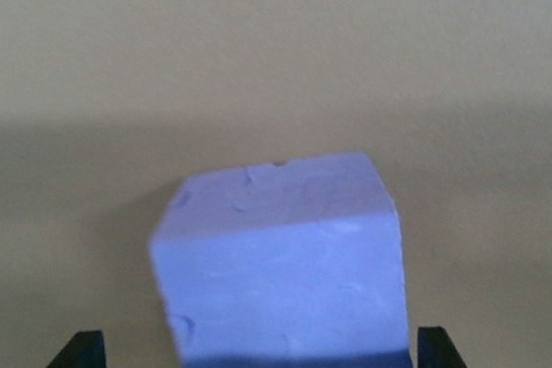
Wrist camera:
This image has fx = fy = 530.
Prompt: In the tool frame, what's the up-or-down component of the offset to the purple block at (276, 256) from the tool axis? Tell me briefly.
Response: 1.4 inches up in the wrist view.

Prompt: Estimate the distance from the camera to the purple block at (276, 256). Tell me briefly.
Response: Estimated at 5.2 inches.

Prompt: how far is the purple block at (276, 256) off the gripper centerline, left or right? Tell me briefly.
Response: 0.2 inches right, roughly.

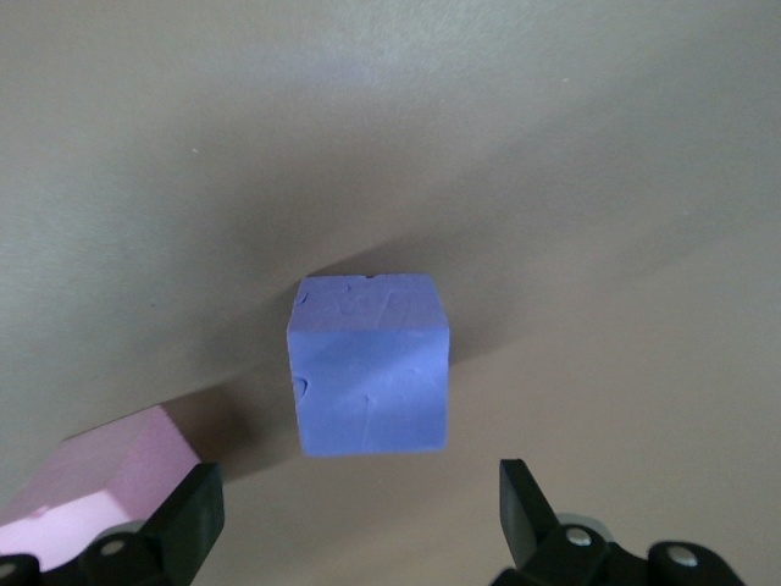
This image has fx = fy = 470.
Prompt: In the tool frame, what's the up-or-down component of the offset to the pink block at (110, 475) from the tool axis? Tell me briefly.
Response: 1.0 inches down in the wrist view.

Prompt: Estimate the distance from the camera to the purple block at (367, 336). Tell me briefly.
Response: Estimated at 7.1 inches.

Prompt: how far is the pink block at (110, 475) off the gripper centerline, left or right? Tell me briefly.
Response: 4.6 inches left, roughly.

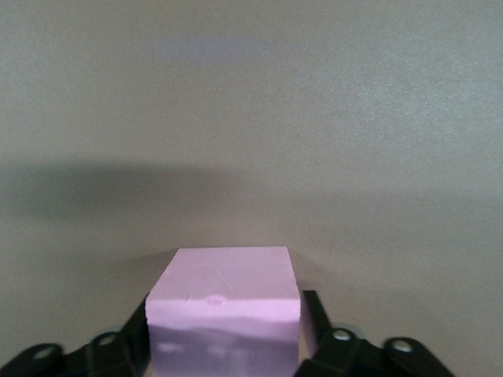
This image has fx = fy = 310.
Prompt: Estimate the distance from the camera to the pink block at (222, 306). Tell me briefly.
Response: Estimated at 4.5 inches.

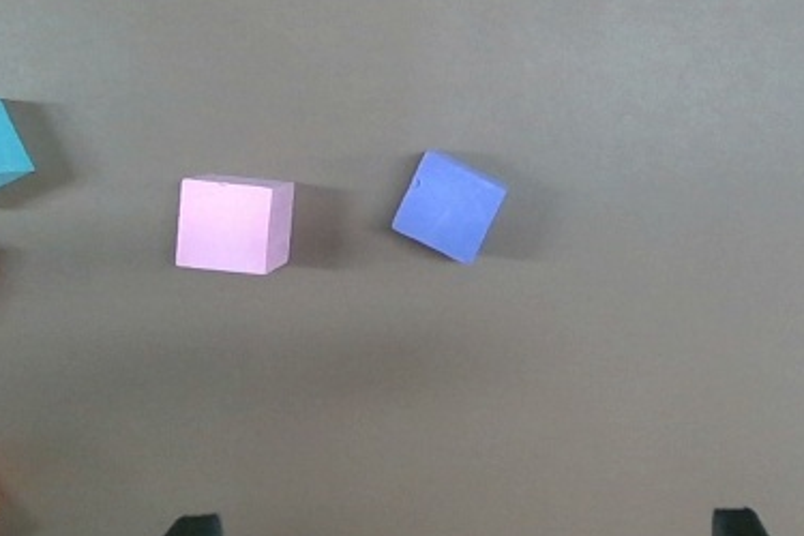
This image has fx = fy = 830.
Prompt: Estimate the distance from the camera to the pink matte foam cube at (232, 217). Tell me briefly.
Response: Estimated at 21.9 inches.

